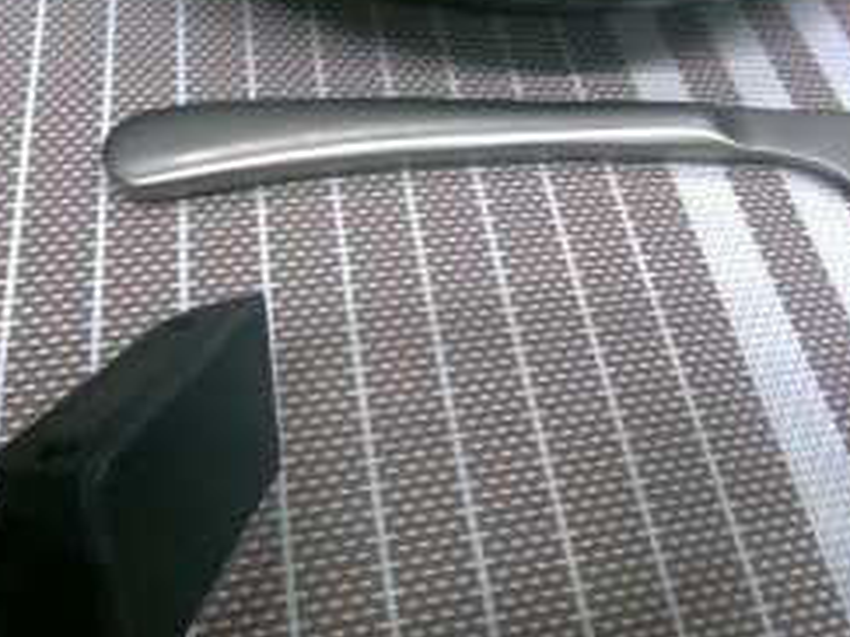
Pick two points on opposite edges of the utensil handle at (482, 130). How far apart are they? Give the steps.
Actual size ≈ 11.5 cm
Edges: (103, 156), (717, 114)
Apparent size = √((717 − 103)² + (156 − 114)²) = 615 px
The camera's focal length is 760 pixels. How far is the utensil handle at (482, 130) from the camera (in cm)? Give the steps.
Depth = focal length × actual size ÷ apparent size = 760 × 11.5 ÷ 615 = 14.2 cm
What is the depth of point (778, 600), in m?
0.109
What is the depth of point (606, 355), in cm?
12.5
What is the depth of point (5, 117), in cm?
13.4
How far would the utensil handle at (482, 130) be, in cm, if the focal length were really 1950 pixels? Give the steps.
Depth = focal length × actual size ÷ apparent size = 1950 × 11.5 ÷ 615 = 36.5 cm
